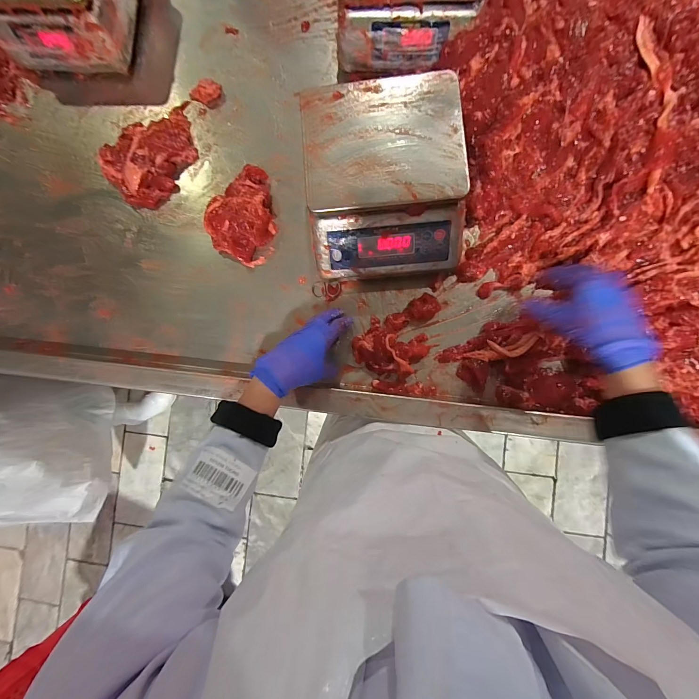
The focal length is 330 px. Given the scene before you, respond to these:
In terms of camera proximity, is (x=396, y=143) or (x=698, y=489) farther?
(x=396, y=143)

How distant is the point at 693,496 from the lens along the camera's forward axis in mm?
292

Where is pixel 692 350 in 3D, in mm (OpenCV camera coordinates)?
(477, 2, 453)

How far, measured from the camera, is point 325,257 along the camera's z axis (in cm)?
50.7

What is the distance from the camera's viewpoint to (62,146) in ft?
2.028

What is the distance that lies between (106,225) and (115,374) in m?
0.274

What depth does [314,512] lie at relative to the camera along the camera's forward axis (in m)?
0.255

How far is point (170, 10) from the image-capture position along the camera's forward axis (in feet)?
2.010

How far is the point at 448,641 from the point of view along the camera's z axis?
0.123 meters

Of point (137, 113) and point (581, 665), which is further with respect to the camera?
point (137, 113)

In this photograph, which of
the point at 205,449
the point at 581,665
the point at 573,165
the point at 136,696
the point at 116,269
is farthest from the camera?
the point at 116,269

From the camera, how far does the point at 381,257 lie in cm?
50.8

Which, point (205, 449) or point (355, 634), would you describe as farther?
point (205, 449)

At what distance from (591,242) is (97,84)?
919 mm

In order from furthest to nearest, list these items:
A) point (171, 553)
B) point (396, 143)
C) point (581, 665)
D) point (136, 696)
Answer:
point (396, 143) → point (171, 553) → point (136, 696) → point (581, 665)

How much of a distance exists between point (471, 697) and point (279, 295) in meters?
0.532

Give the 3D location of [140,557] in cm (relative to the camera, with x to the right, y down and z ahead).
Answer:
(-18.0, 17.9, 28.0)

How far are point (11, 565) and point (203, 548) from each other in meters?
1.984

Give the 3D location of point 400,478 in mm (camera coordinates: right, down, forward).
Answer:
(44, 113, 284)

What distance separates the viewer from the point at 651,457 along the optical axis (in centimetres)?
31.2

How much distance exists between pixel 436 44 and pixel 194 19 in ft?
1.508

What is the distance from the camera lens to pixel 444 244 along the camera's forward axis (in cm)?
49.3

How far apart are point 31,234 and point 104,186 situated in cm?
16.1
